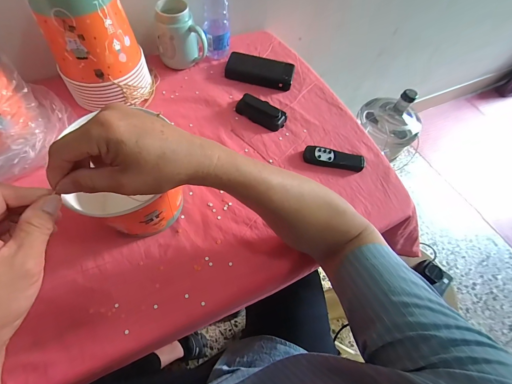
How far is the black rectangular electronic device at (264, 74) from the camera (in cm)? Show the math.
Opposite edges: (226, 64), (292, 78)
Real size across the view ≈ 15.9 cm
Apparent size = √((292 - 226)² + (78 - 64)²) = 67 px
Focal length ≈ 250 px
Distance = focal length × real size / apparent size = 250 × 15.9 / 67 = 59.3 cm
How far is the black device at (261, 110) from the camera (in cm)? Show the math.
Opposite edges: (238, 101), (284, 124)
Real size across the view ≈ 10.8 cm
Apparent size = √((284 - 238)² + (124 - 101)²) = 51 px
Distance = focal length × real size / apparent size = 250 × 10.8 / 51 = 52.9 cm
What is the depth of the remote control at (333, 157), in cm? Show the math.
Opposite edges: (302, 153), (365, 165)
Real size across the view ≈ 12.3 cm
Apparent size = √((365 - 302)² + (165 - 153)²) = 64 px
Distance = focal length × real size / apparent size = 250 × 12.3 / 64 = 48.0 cm
